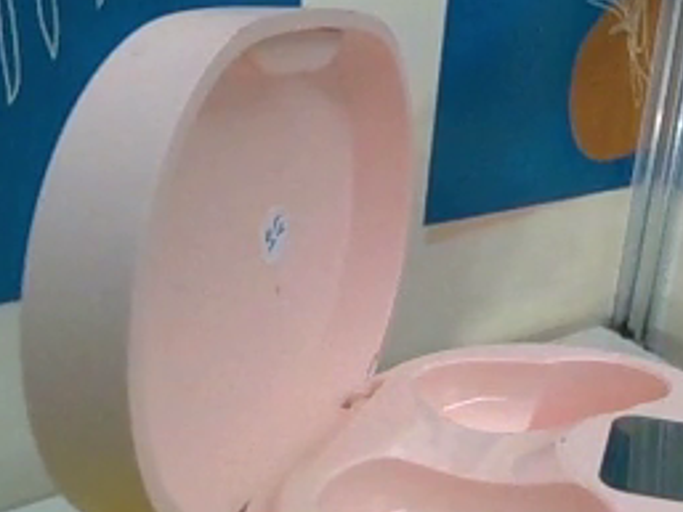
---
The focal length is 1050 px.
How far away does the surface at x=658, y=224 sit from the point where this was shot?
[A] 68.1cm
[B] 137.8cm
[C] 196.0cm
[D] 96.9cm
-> D
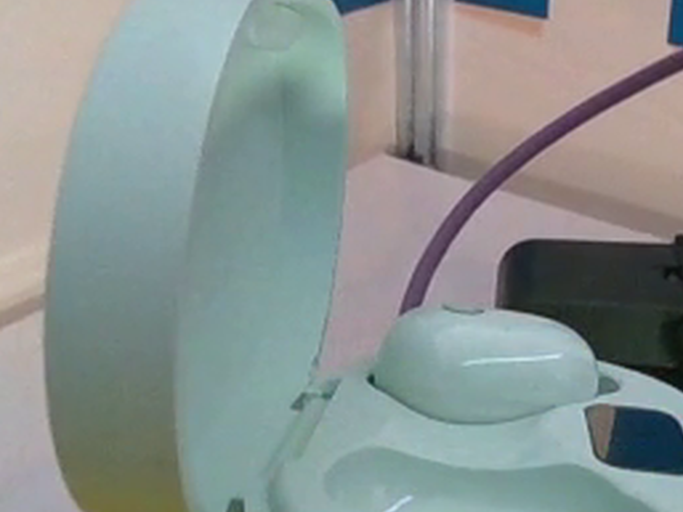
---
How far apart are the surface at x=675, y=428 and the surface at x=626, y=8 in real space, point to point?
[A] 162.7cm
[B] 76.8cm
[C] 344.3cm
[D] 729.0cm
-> B
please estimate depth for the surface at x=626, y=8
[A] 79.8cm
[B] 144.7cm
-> A
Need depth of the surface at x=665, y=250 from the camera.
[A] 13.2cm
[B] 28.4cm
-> B
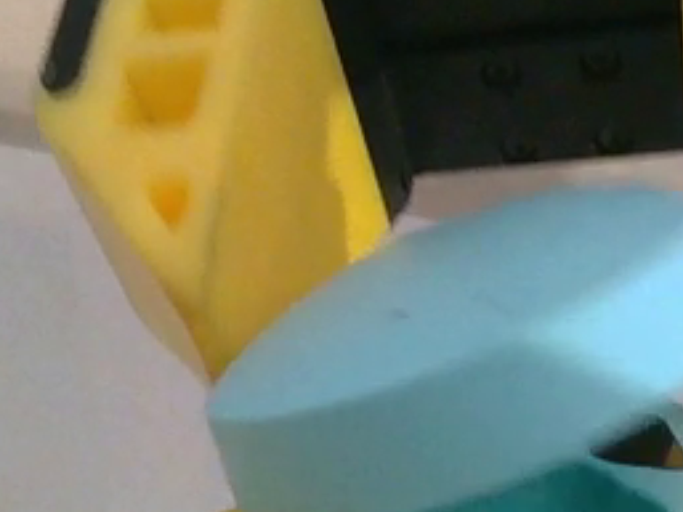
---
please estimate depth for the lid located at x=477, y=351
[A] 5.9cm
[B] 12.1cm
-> A
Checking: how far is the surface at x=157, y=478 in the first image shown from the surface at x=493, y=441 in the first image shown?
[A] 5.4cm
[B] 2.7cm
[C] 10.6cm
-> B
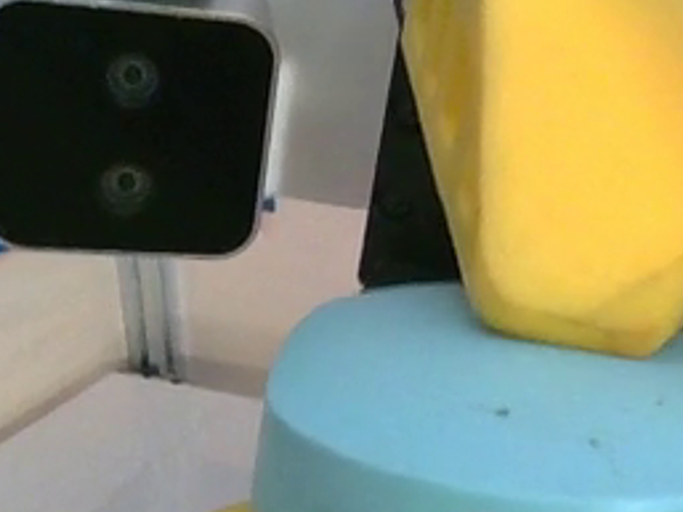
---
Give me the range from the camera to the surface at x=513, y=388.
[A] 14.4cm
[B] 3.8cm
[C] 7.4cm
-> C
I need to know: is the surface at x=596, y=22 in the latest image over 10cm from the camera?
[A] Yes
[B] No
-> B
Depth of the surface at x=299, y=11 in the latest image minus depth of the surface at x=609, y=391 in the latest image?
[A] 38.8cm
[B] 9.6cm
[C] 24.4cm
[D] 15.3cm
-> B
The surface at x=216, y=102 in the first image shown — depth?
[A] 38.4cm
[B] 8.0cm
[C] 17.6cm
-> B
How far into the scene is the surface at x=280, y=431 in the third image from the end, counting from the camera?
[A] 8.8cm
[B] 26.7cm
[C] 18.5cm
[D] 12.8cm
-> A
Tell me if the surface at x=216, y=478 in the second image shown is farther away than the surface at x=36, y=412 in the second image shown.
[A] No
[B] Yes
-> A
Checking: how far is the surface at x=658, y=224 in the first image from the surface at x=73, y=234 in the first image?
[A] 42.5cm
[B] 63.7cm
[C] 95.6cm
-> C
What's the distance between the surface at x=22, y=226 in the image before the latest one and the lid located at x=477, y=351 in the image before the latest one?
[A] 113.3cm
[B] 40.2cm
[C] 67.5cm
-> C
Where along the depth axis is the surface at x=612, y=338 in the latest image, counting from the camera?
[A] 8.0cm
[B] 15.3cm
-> A
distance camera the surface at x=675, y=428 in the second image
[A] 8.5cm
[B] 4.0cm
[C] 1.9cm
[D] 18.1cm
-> A
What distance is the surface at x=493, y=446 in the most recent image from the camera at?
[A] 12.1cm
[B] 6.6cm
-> B
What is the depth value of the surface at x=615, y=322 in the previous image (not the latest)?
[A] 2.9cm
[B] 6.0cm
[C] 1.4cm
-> B
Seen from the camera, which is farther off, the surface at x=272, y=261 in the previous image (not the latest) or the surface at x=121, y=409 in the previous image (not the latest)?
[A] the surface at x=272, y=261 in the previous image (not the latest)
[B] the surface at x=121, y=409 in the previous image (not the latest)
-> B
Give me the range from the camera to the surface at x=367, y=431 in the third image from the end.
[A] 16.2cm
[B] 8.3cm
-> B
